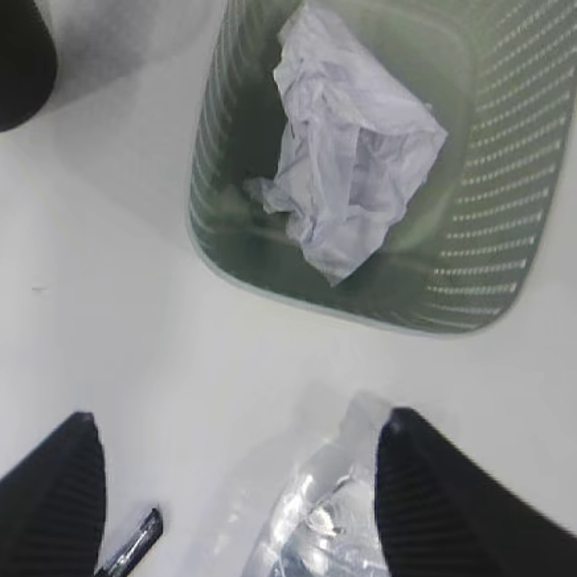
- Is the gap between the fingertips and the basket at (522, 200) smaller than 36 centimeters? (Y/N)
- Y
